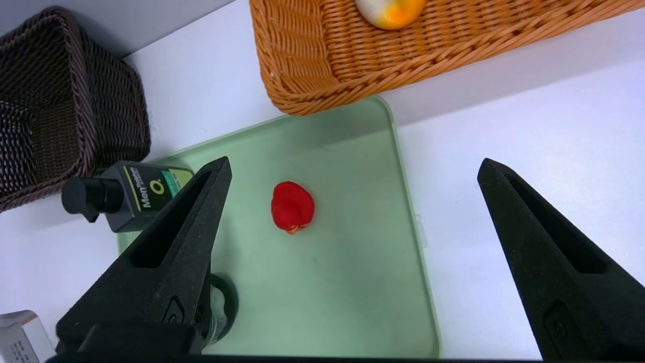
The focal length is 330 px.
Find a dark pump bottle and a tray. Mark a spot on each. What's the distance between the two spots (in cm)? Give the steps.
Dark pump bottle: at (135, 188), depth: about 31.2 cm
Tray: at (330, 280), depth: about 33.2 cm
Gap in the image plane: about 20.9 cm
Depth gap = 33.2 - 31.2 = 2.0 cm
Straight-line distance = sqrt(gap in the image plane^2 + depth gap^2) = sqrt(20.9^2 + 2.0^2) = 21.0 cm
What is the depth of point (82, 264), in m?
0.480
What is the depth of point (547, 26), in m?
0.196
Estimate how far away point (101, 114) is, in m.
0.362
